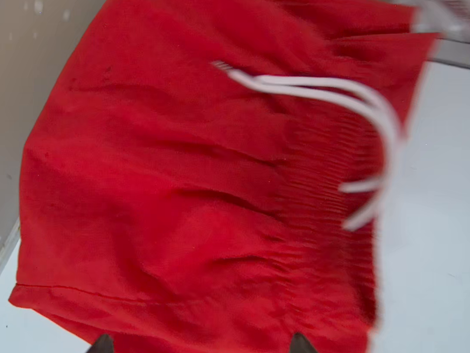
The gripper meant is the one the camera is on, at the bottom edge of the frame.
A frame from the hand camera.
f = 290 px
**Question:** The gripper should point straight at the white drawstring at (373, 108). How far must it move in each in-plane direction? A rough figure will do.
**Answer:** right: 105 mm, up: 46 mm

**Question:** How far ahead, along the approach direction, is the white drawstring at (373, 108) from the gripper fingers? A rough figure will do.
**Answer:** 108 mm

